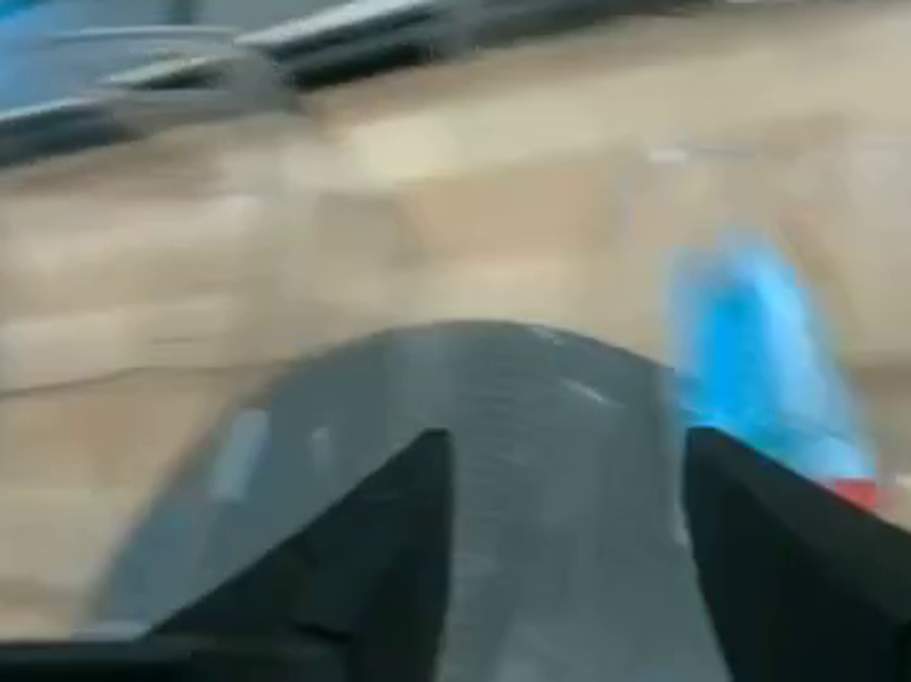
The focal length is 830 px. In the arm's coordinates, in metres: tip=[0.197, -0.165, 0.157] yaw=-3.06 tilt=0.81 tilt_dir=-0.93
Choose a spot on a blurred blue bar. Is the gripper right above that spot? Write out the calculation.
Blurred blue bar: pixel (763, 366)
Going straight down, the gripper lands at: (808, 540)
Offset right in the picture ≈ -0.008 m
Offset up in the picture ≈ 0.053 m
Picture right, in the arm's axes = (cos(yaw), sin(yaw)) = (cos(-3.06), sin(-3.06)) = (-0.997, -0.082)
Picture up, in the arm's axes = (-sin(yaw), cos(yaw)) = (0.082, -0.997)
Move = offset right * picture right + offset up * picture up = -0.008 * (-0.997, -0.082) + 0.053 * (0.082, -0.997) = (0.012, -0.052) m
New position = tip + move = (0.197, -0.165) + (0.012, -0.052) = (0.209, -0.217) m
Distance to move = sqrt(0.012^2 + (-0.052)^2) = 0.053 m
Lined up (within 0.02 m)? 0.053 >= 0.02, so no
